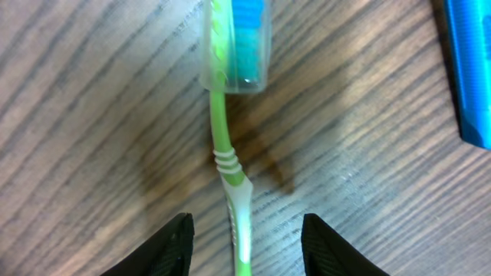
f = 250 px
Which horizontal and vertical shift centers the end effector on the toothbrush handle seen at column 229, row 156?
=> left 0.6 cm, up 2.1 cm
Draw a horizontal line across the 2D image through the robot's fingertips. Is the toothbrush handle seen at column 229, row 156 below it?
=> no
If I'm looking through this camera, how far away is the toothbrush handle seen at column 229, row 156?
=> 10.3 cm
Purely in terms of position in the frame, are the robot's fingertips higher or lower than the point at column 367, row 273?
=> higher
